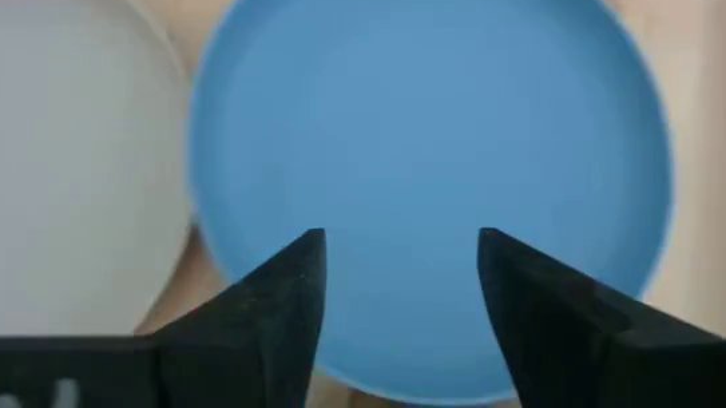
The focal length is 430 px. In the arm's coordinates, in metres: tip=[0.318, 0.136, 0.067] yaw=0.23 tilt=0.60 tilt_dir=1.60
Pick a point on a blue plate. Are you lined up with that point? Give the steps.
Blue plate: pixel (436, 127)
Going straight down, the gripper lands at: (367, 254)
Offset right in the image ≈ 0.032 m
Offset up in the image ≈ 0.058 m
Image right, in the arm's axes = (cos(yaw), sin(yaw)) = (cos(0.23), sin(0.23)) = (0.974, 0.228)
Image up, in the arm's axes = (-sin(yaw), cos(yaw)) = (-0.228, 0.974)
Move = offset right × image right + offset up × image up = 0.032 × (0.974, 0.228) + 0.058 × (-0.228, 0.974) = (0.018, 0.064) m
New position = tip + move = (0.318, 0.136) + (0.018, 0.064) = (0.336, 0.200) m
Length of the move = √(0.018² + 0.064²) = 0.066 m
Lined up (within 0.02 m)? 0.066 ≥ 0.02, so no
